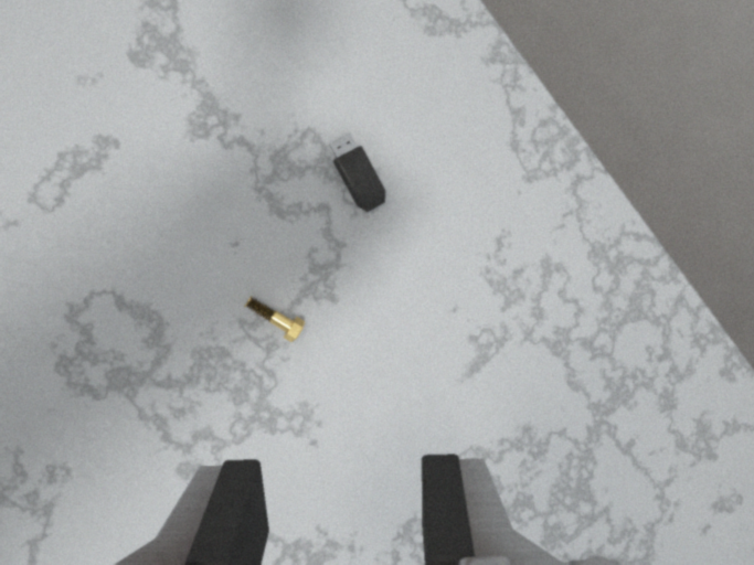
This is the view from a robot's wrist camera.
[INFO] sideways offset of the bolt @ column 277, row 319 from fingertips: 5 cm left
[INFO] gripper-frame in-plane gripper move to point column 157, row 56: 12 cm left, 6 cm up
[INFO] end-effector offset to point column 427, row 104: 3 cm right, 3 cm up, 30 cm forward
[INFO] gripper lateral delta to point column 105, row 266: 15 cm left
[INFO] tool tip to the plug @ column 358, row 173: 26 cm
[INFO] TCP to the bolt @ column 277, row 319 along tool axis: 22 cm
